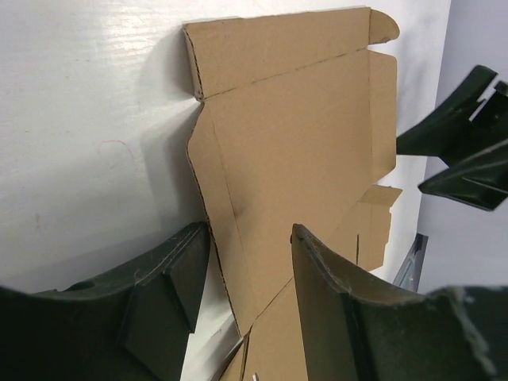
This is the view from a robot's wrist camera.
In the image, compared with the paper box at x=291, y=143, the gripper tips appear lower.
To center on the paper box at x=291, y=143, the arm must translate right.
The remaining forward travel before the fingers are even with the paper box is 7 cm.
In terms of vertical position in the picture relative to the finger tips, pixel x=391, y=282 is further down.
